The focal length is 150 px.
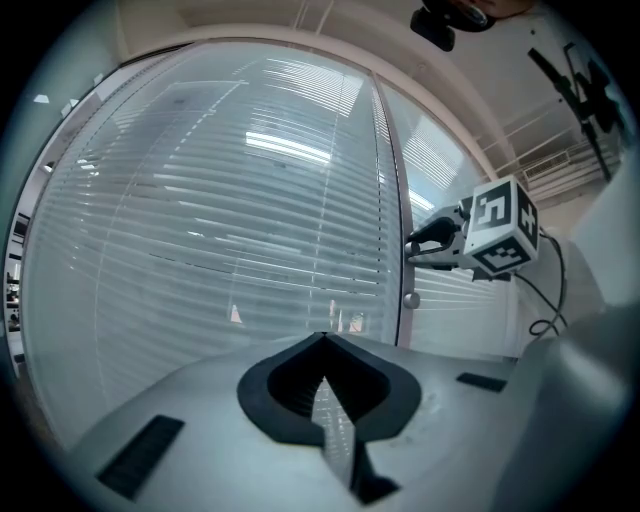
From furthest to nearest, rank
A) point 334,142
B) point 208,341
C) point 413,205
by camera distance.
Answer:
point 413,205 > point 334,142 > point 208,341

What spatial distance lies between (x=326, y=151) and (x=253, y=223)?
229 millimetres

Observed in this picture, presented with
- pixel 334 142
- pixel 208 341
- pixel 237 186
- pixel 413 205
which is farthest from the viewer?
pixel 413 205

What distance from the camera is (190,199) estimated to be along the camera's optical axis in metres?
0.194

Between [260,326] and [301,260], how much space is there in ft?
0.386

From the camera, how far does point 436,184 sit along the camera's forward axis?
43.4cm

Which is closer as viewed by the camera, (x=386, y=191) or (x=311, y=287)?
(x=311, y=287)

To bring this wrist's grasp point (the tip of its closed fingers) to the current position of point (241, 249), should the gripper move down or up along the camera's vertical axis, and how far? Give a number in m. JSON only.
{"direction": "up", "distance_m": 0.063}

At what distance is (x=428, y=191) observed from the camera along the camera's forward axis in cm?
40.1

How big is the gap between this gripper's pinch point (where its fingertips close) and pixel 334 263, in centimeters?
15.1

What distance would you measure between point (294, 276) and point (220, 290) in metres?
0.112

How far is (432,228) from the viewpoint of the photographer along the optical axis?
232mm

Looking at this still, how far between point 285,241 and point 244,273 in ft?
0.260

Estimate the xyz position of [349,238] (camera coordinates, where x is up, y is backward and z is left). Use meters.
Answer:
(0.032, -0.273, -0.052)

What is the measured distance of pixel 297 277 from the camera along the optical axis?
23.0cm

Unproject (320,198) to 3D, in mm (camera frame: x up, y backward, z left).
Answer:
(107, -269, 1)

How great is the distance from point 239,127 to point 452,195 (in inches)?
29.05

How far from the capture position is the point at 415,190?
374mm

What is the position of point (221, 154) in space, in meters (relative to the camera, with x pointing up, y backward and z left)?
(0.191, -0.221, 0.187)

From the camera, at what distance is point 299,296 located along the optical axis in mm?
226

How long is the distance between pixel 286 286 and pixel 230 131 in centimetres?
33.6

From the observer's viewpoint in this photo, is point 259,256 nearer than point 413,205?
Yes

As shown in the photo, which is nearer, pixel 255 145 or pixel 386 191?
pixel 255 145

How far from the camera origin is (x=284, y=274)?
0.738 ft

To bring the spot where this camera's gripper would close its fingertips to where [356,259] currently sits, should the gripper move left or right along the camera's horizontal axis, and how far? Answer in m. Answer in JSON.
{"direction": "right", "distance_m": 0.056}

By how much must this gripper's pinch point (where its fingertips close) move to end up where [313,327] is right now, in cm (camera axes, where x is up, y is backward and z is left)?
(-5.9, -11.3, 2.0)

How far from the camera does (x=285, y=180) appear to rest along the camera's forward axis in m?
0.253
